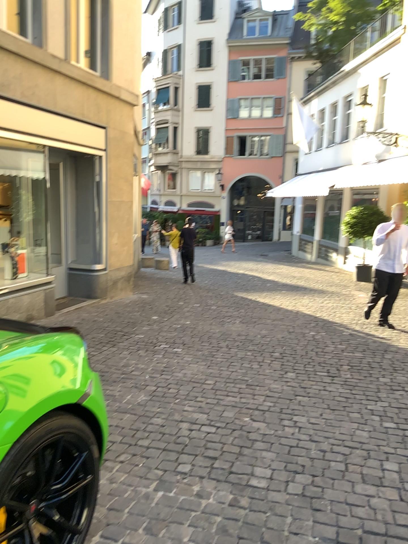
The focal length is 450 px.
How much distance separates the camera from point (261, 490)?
242 centimetres

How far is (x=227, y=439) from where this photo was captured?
9.82 ft

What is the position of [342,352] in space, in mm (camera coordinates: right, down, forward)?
(1489, 929, 4855)

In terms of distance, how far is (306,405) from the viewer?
3650 mm

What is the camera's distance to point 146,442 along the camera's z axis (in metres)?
2.93

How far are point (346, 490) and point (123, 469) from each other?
4.05 feet

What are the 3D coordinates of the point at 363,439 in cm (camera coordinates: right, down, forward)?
(107, 116, 302)

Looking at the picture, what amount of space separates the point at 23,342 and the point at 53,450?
0.43m

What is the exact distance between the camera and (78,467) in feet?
6.24

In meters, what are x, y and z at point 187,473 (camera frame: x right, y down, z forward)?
(-0.09, 1.17, 2.56)

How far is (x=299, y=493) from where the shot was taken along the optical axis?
2412mm

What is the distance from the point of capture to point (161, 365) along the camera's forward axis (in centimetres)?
432

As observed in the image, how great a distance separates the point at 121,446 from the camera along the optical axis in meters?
2.85

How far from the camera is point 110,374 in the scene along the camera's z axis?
13.3 feet

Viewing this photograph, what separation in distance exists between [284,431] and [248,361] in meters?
1.41
